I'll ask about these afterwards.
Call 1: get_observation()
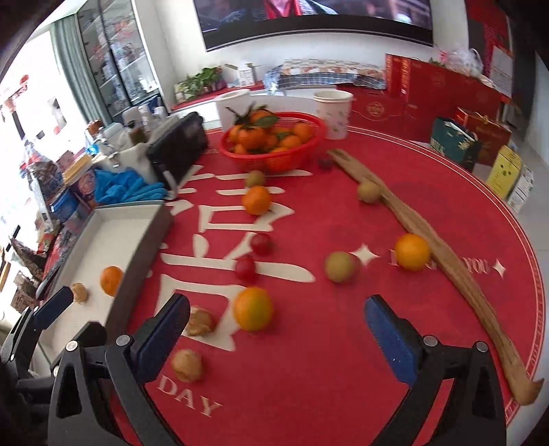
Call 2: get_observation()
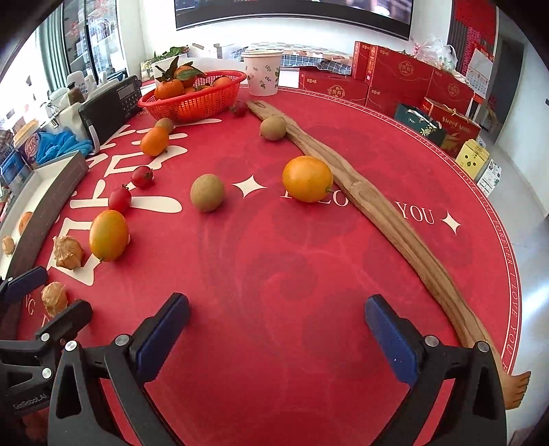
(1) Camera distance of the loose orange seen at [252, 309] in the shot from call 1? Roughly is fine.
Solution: 153 mm.
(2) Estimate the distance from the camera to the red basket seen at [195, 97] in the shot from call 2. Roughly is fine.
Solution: 208 mm.
